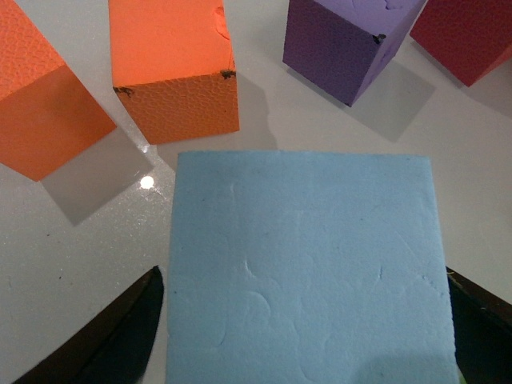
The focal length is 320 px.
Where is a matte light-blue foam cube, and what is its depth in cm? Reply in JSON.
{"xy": [304, 271], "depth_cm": 6.8}
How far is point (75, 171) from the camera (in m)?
0.200
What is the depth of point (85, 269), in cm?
18.2
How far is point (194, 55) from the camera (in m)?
0.152
